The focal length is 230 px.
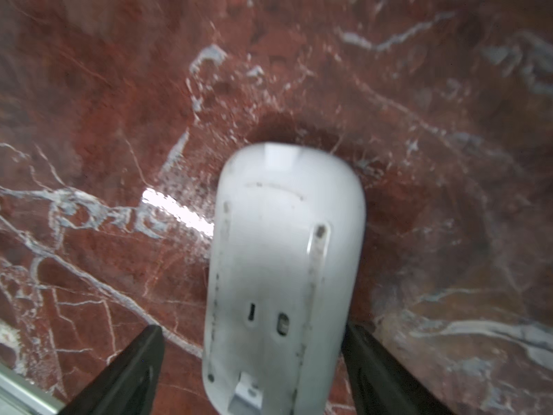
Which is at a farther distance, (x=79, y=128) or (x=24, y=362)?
(x=24, y=362)

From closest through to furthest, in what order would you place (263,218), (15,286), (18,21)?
(263,218)
(18,21)
(15,286)

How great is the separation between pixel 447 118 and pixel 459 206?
3.2 centimetres

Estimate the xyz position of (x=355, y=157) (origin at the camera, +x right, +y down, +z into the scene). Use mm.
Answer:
(31, -19, 97)

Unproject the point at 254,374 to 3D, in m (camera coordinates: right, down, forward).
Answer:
(-0.009, 0.057, 0.086)

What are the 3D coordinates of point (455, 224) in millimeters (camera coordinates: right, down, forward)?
(69, 6, 100)

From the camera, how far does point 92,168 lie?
0.11m

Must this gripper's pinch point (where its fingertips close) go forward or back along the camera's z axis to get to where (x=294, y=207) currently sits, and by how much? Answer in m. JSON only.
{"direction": "back", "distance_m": 0.022}

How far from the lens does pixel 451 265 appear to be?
10.3 cm

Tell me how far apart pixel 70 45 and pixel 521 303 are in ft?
0.72

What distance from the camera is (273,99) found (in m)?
0.10

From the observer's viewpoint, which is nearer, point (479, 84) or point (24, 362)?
point (479, 84)

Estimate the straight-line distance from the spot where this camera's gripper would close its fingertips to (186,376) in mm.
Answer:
65

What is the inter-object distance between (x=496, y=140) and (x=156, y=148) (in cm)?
13.6

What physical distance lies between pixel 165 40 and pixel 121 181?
63 millimetres

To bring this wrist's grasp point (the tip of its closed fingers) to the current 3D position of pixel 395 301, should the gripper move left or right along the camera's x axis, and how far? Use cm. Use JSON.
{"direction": "right", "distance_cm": 6.1}

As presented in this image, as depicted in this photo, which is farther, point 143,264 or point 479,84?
point 143,264

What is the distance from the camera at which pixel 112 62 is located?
0.318 feet

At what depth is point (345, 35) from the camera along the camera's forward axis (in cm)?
8.9

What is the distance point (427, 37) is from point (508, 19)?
24 millimetres

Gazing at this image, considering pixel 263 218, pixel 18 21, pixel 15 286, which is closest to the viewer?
pixel 263 218

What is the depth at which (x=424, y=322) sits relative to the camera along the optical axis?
10.9 centimetres

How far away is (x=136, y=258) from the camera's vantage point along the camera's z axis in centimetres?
11.5

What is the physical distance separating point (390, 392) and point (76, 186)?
153mm

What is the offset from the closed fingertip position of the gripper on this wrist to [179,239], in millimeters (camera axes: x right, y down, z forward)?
(-39, -34, 16)

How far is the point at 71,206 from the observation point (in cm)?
11.3

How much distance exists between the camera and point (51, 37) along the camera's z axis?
0.10 meters
